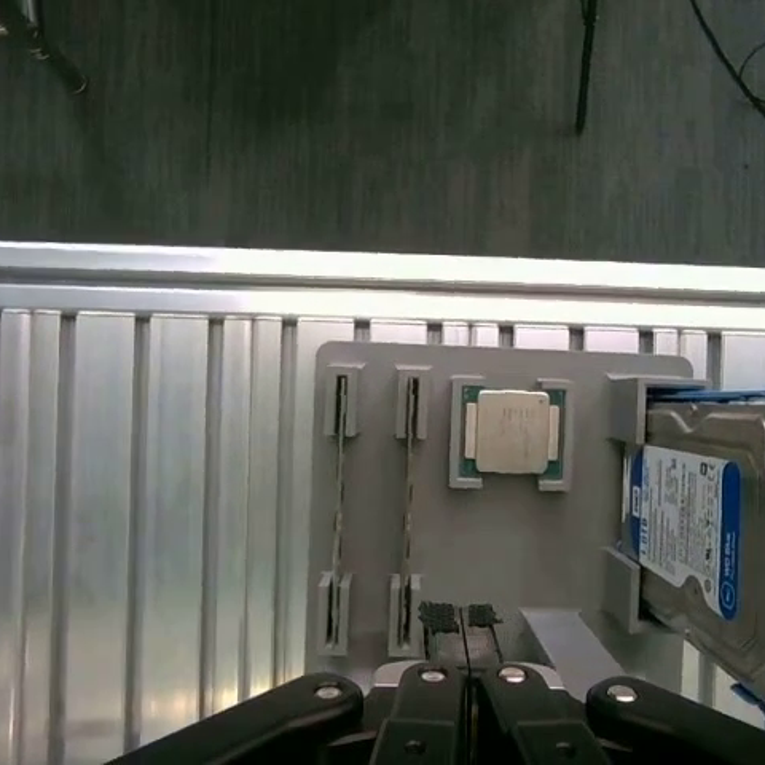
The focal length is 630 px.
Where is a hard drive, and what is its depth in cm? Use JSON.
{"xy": [745, 566], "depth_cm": 22.1}
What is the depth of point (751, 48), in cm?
125.9
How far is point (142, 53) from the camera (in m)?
1.173
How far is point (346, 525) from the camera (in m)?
0.334
